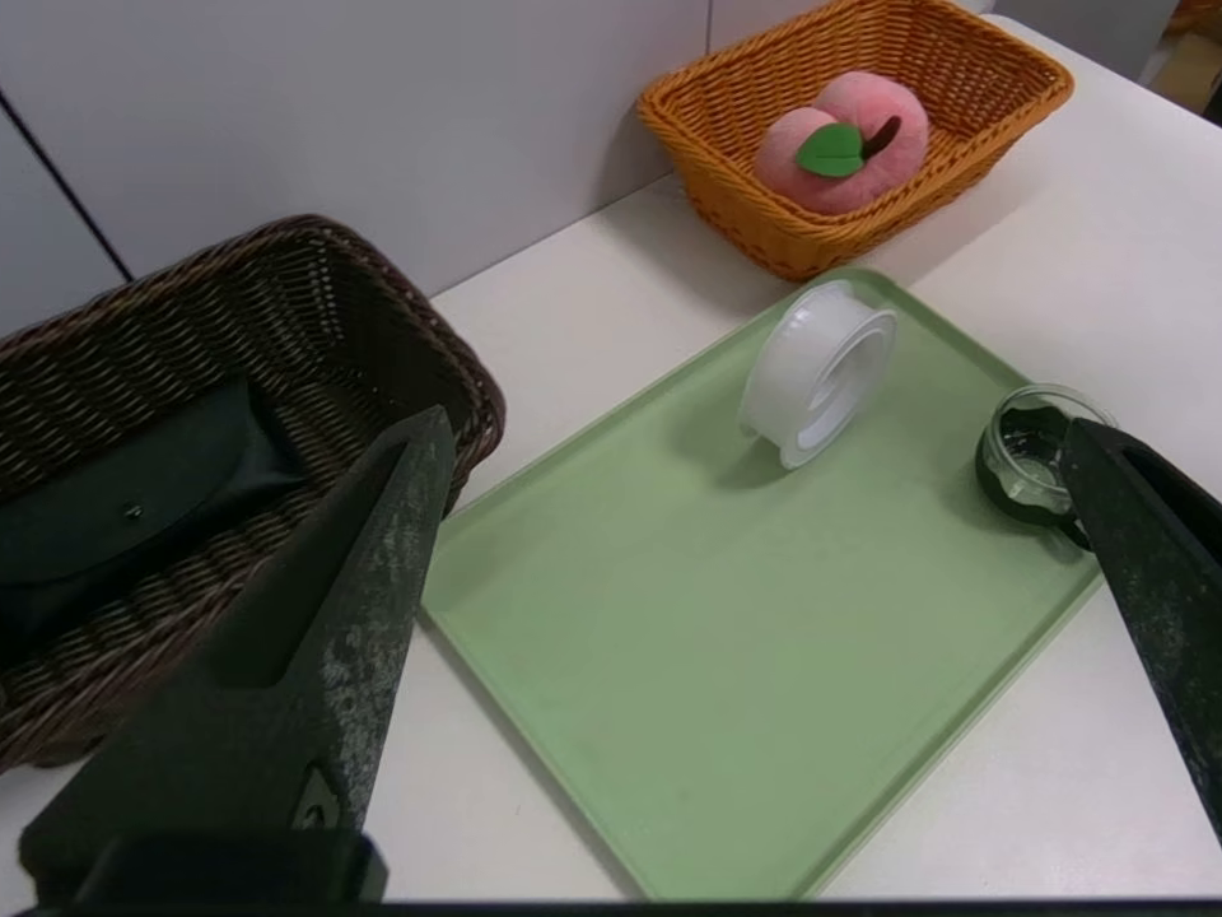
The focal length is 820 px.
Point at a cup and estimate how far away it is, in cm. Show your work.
Pixel: (1030, 422)
Endpoints: (1028, 522), (1056, 386)
Span in pixels = sqrt((1056 - 1028)^2 + (522 - 386)^2) = 139 px
Actual span ≈ 8.5 cm
Depth = focal length * actual span / span in pixels = 820 * 8.5 / 139 = 50.1 cm
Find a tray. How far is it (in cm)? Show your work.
Pixel: (741, 628)
Endpoints: (644, 391), (931, 762)
Span in pixels = sqrt((931 - 644)^2 + (762 - 391)^2) = 469 px
Actual span ≈ 27.2 cm
Depth = focal length * actual span / span in pixels = 820 * 27.2 / 469 = 47.6 cm
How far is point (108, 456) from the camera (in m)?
0.422
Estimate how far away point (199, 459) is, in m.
0.431
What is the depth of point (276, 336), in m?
0.481
